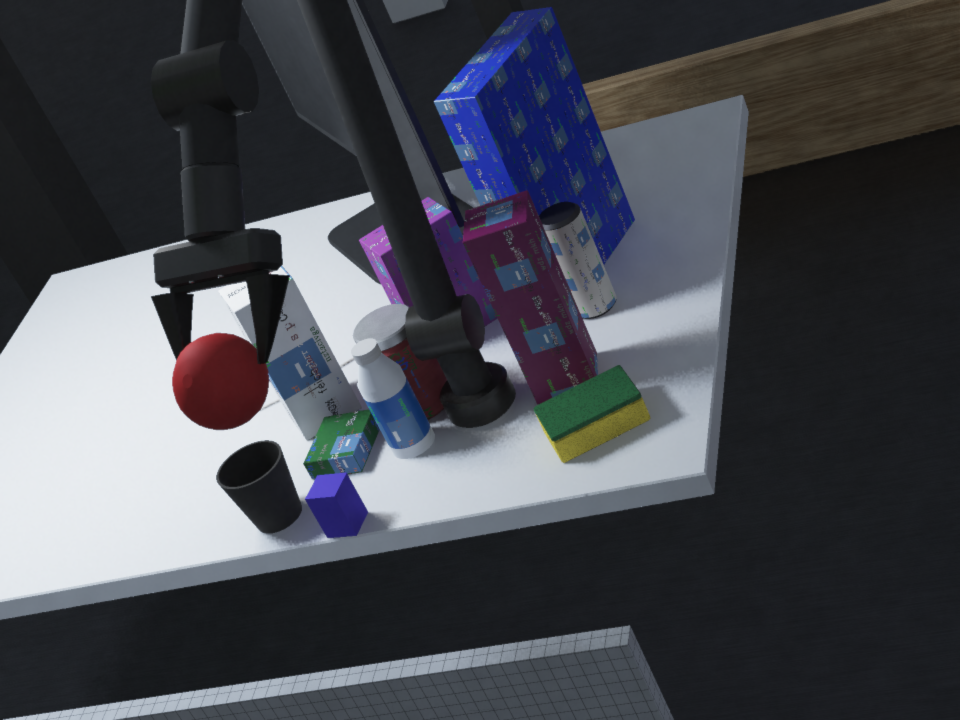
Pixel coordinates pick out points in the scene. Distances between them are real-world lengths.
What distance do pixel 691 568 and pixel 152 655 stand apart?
929 millimetres

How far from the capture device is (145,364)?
2275 millimetres

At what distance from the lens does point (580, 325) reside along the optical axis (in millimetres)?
1834

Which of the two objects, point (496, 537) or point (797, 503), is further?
point (496, 537)

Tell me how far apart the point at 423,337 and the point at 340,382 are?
18.8cm

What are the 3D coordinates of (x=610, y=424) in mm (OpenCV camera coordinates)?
(135, 67, 1735)

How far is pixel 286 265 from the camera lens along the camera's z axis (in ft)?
7.714

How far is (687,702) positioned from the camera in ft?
7.372

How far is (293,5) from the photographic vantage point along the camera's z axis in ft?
6.912

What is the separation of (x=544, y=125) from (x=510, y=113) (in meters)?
0.068

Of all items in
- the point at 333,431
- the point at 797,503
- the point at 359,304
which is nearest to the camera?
the point at 333,431

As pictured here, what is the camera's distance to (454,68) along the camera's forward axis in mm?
4260

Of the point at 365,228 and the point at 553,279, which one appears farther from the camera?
the point at 365,228

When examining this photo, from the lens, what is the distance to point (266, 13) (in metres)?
2.268

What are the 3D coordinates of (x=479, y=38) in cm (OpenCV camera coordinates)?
(-0.1, -83.3, 435.4)

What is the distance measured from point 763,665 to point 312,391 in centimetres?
74.8

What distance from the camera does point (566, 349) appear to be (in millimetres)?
1804

